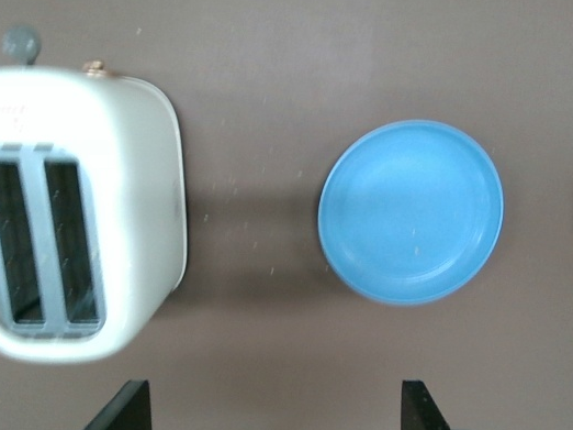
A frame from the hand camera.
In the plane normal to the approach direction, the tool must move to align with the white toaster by 17.5 cm to the left and 6.2 cm up.
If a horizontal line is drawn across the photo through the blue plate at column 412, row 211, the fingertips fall below it.
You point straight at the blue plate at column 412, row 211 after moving 12.9 cm to the right and 5.3 cm up.
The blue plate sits 47.1 cm from the camera.
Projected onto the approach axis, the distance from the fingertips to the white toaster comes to 17.2 cm.
